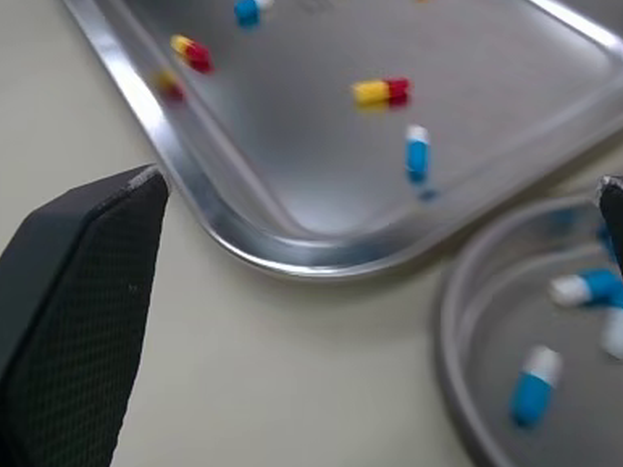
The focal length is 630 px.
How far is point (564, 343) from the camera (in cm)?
17.5
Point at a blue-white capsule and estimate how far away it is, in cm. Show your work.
Pixel: (543, 364)
Edge pixels: (519, 426), (550, 349)
Span in pixels = √((550 − 519)² + (426 − 349)²) = 83 px
Real span ≈ 2.2 cm
Distance = focal length × real span / span in pixels = 630 × 2.2 / 83 = 16.7 cm
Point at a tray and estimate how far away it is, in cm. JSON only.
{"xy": [551, 39], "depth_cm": 27.0}
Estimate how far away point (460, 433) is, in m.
0.139
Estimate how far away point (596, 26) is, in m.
0.268
